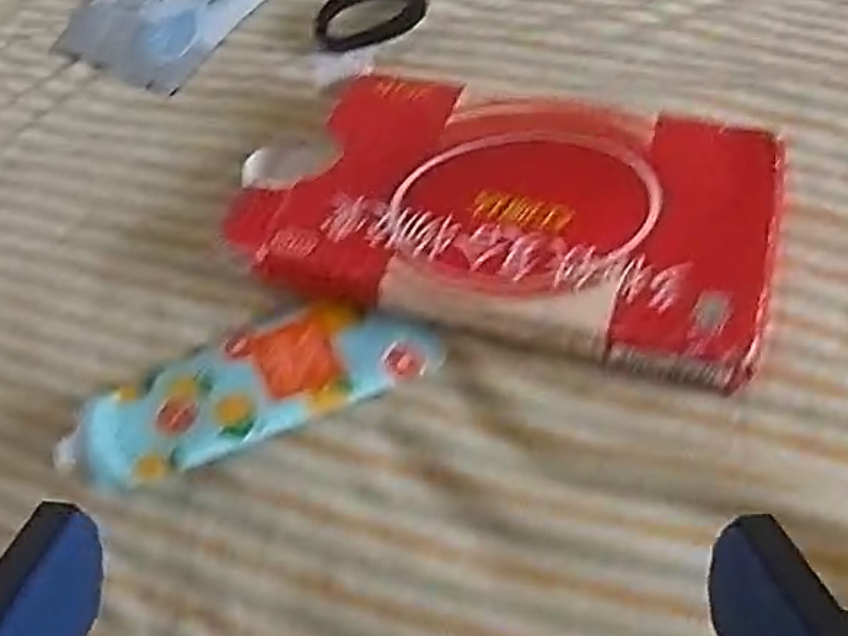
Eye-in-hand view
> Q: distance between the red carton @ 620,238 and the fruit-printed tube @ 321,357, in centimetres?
Around 8.6 centimetres
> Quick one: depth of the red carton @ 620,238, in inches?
Around 9.0 inches
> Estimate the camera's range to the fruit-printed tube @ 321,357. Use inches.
Around 9.5 inches
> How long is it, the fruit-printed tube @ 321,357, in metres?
Around 0.104 metres
